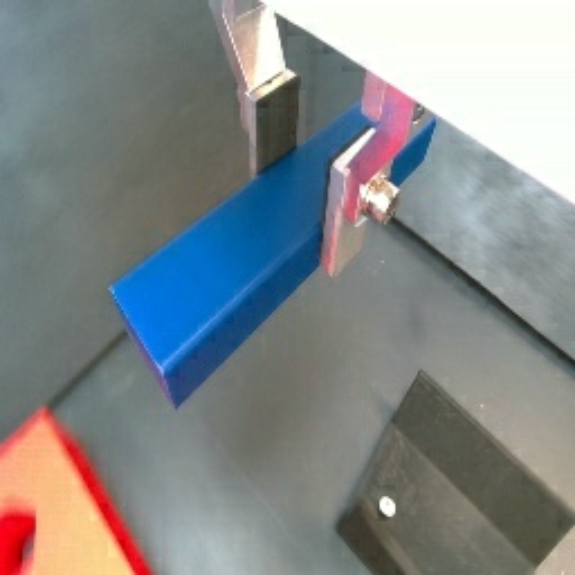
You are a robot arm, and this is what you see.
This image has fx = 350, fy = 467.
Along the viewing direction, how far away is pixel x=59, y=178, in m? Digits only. 0.268
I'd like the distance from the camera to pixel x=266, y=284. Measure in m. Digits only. 0.130
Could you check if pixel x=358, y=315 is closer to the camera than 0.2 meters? no
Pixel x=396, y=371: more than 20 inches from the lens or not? no
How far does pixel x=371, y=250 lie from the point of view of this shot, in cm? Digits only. 36.8
